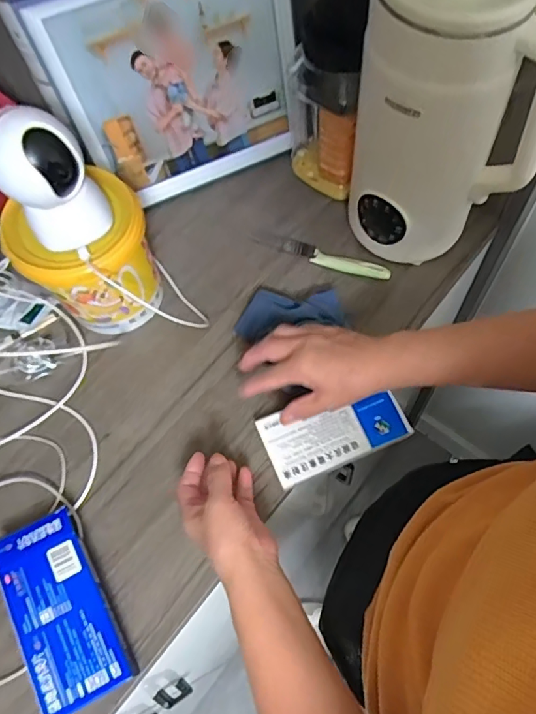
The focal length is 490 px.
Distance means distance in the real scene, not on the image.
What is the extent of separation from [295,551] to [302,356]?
3.304 ft

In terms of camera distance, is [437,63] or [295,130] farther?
[295,130]

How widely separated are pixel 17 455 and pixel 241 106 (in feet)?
1.620

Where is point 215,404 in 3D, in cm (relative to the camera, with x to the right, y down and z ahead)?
(-5.5, 5.6, 55.4)

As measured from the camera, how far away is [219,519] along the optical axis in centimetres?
39.6

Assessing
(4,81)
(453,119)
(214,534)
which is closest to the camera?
(214,534)

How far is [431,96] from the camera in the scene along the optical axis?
1.468 ft

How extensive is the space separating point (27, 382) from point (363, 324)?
1.305 ft

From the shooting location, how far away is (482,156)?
0.510m

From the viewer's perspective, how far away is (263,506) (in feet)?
1.644

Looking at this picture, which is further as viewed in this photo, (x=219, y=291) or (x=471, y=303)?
(x=471, y=303)

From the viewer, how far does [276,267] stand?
652 millimetres

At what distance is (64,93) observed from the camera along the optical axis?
1.927ft

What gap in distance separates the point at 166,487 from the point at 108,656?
6.54 inches

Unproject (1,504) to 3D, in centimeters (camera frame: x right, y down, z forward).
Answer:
(-27.2, 15.7, 52.5)

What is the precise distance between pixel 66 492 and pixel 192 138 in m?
0.454

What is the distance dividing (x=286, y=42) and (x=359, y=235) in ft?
0.768

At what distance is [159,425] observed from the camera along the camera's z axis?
1.814 ft

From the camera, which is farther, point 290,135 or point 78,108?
point 290,135

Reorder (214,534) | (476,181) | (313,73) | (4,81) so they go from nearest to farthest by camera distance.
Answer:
(214,534) < (476,181) < (313,73) < (4,81)

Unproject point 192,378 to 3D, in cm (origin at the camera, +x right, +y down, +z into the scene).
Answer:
(-8.2, 2.9, 57.2)

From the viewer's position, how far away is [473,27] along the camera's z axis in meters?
0.393

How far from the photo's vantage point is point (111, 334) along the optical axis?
0.613m
